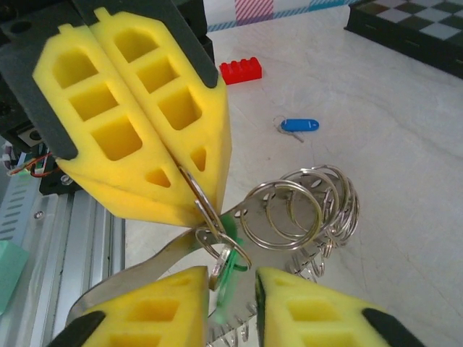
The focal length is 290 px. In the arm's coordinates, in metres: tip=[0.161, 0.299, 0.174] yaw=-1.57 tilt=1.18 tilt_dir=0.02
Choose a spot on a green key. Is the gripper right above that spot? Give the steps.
Green key: at (230, 266)
Going straight down, the gripper lands at: (232, 281)
Error right in the picture ≈ 0.000 m
Error up in the picture ≈ 0.002 m
Picture right, in the arm's axes = (cos(yaw), sin(yaw)) = (cos(-1.57), sin(-1.57)) = (0.001, -1.000)
Picture up, in the arm's axes = (-sin(yaw), cos(yaw)) = (1.000, 0.001)
Move = error right × picture right + error up × picture up = 0.000 × (0.001, -1.000) + 0.002 × (1.000, 0.001) = (0.002, 0.000) m
New position = tip + move = (0.161, 0.299) + (0.002, 0.000) = (0.163, 0.299) m
Distance to move = √(0.002² + 0.000²) = 0.002 m
Lined up (within 0.02 m)? 0.002 < 0.02, so yes
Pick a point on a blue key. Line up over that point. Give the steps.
Blue key: at (298, 125)
Going straight down, the gripper lands at: (232, 281)
Error right in the picture ≈ 0.079 m
Error up in the picture ≈ 0.257 m
Picture right, in the arm's axes = (cos(yaw), sin(yaw)) = (cos(-1.57), sin(-1.57)) = (0.001, -1.000)
Picture up, in the arm's axes = (-sin(yaw), cos(yaw)) = (1.000, 0.001)
Move = error right × picture right + error up × picture up = 0.079 × (0.001, -1.000) + 0.257 × (1.000, 0.001) = (0.257, -0.079) m
New position = tip + move = (0.161, 0.299) + (0.257, -0.079) = (0.418, 0.220) m
Distance to move = √(0.257² + (-0.079)²) = 0.269 m
Lined up before moving (within 0.02 m)? 0.269 ≥ 0.02, so no
